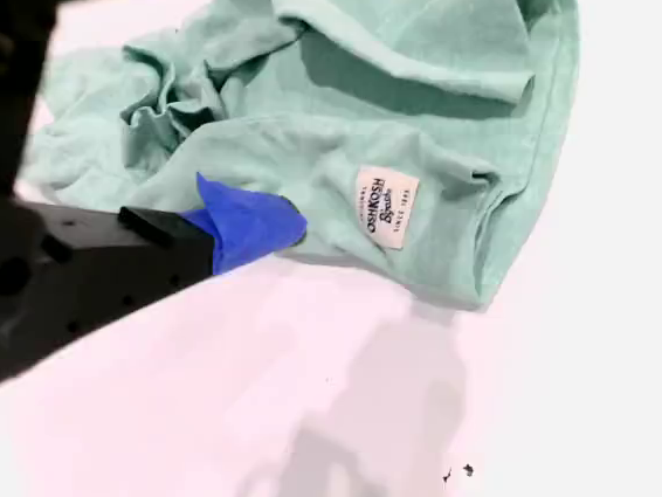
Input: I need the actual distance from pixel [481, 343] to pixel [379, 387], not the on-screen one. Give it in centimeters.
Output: 4.0 cm.
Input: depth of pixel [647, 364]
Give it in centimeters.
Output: 13.3 cm.
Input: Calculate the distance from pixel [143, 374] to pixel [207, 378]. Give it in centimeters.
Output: 3.8 cm.
